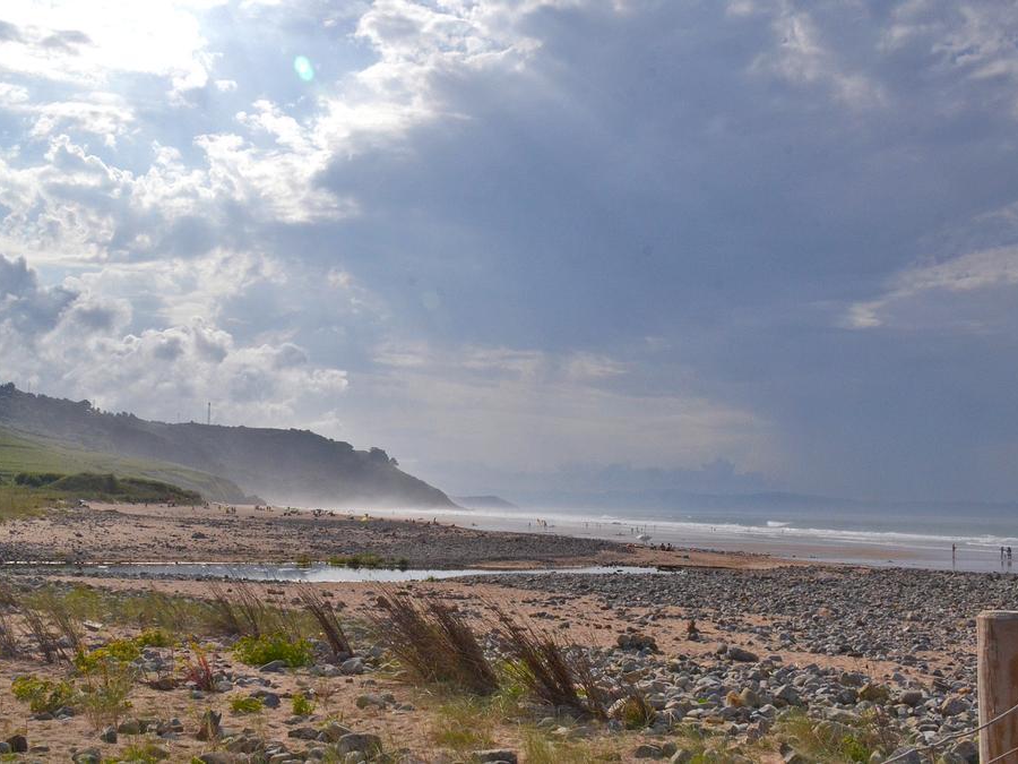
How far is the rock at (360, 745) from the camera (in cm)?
723.8
